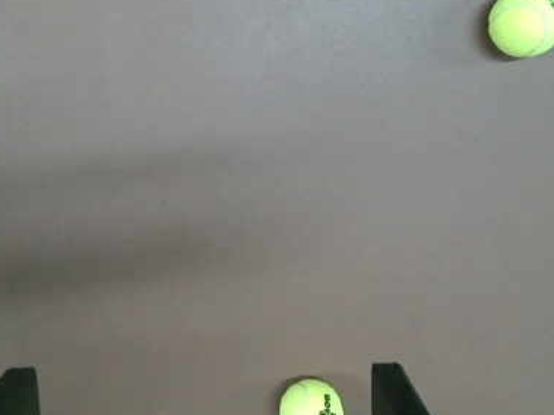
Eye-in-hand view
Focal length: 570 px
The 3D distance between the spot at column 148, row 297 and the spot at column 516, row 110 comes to seventeen inches.
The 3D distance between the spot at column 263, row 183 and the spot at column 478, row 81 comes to ten inches.
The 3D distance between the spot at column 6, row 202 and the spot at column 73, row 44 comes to seven inches.
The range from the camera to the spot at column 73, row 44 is twenty-two inches.
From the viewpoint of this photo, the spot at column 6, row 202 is twenty-three inches away.
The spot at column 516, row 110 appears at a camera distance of twenty-three inches.
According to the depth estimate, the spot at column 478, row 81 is twenty-three inches from the camera.
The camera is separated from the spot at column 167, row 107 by twenty-three inches.
